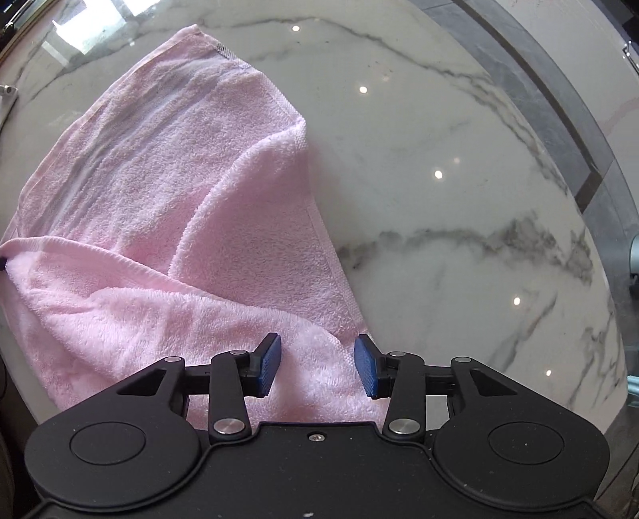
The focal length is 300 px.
**Ranking the towel seen at (x=159, y=191) and pixel (x=178, y=372) by distance from the camera, which comes out farther? Tell me briefly.**
Farther: the towel seen at (x=159, y=191)

**How far is pixel (x=386, y=152) from where the picture was taken, in centimeters? Answer in a sentence.**
That's 19.1 cm.

**From where this photo was taken, how far away is pixel (x=313, y=118), in centimeters? Tell me briefly.**
18.9 cm from the camera.

**how much further back is pixel (x=488, y=264) compared to pixel (x=227, y=412)
Give it in centimeters. Tell me briefly.**
Looks like 13.4 cm.

**What's the z-distance of pixel (x=137, y=71) from the camera, in centimeters? Answer in a sentence.**
The depth is 18.1 cm.

**Camera distance of pixel (x=203, y=250), in centimeters? Tell me briefly.**
Roughly 17.1 cm.

